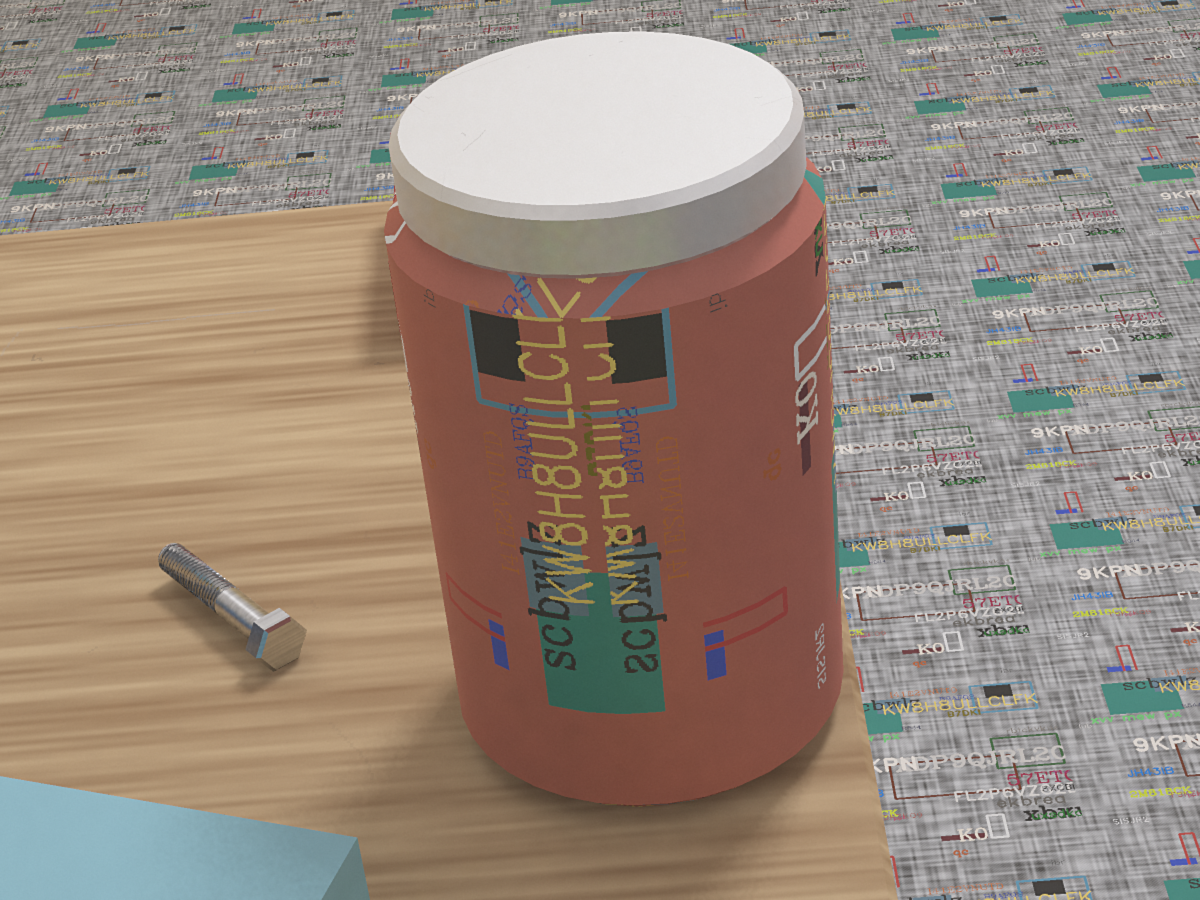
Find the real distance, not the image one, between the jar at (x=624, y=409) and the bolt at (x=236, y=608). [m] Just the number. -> 0.155
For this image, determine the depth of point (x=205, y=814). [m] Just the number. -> 0.425
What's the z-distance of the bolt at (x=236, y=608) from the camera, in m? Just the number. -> 0.531
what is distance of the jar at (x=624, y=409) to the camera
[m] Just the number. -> 0.413
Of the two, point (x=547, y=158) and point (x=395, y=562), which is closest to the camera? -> point (x=547, y=158)
